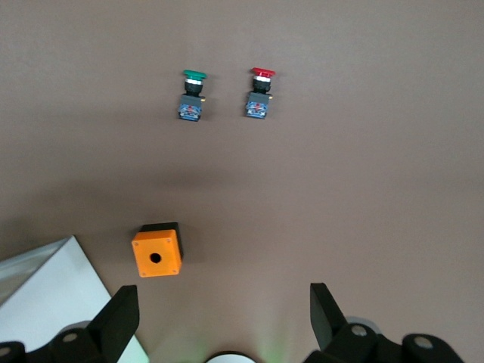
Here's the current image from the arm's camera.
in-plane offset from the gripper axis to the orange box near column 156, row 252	left by 14.2 cm, then down by 10.7 cm
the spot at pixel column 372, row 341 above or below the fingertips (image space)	below
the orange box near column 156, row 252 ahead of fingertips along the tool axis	35.4 cm
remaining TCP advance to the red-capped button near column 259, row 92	33.8 cm
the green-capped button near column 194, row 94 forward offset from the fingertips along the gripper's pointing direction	34.2 cm
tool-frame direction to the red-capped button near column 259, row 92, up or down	up
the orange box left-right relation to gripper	left
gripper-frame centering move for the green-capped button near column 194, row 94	left by 6.7 cm, then up by 16.8 cm
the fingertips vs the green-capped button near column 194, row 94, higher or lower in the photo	lower
